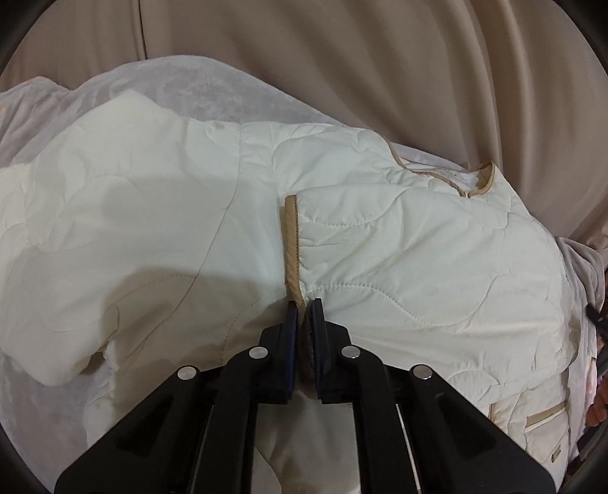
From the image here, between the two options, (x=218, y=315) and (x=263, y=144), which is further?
(x=263, y=144)

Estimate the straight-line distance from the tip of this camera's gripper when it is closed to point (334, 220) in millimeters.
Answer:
56

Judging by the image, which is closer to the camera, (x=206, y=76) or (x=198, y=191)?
(x=198, y=191)

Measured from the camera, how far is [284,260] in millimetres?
128

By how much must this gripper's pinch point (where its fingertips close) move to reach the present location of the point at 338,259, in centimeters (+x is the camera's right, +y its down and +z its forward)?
(2.1, -2.8, 0.2)

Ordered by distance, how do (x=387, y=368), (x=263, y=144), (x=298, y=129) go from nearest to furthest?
(x=387, y=368), (x=263, y=144), (x=298, y=129)

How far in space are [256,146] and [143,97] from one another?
0.340 ft

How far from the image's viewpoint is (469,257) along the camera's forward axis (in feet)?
0.49

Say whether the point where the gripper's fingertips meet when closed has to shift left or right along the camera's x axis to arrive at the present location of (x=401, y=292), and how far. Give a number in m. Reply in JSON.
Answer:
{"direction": "right", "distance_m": 0.059}

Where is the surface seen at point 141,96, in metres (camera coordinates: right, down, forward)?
(-0.122, -0.114, 0.117)

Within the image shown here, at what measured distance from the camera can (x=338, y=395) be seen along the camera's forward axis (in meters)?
0.07

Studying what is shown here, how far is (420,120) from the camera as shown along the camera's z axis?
0.24 meters

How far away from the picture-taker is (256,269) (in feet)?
0.39

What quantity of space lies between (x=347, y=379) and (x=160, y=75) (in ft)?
0.99

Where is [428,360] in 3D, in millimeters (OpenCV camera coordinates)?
(72, 65, 109)

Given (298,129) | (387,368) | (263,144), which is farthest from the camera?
(298,129)

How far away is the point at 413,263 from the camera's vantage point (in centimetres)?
13.7

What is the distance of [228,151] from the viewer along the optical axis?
5.85 inches

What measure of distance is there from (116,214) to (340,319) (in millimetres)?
130

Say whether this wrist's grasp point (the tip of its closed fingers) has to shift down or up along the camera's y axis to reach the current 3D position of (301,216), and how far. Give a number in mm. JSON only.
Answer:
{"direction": "up", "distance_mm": 53}

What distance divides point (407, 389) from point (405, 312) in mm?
67

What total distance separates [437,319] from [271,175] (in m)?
0.15

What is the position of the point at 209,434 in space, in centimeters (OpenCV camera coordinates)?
(-2.4, 4.8, 4.2)

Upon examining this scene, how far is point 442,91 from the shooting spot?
0.640ft

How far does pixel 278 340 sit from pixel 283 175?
0.12m

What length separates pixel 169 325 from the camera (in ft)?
0.30

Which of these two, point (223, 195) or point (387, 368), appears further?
point (223, 195)
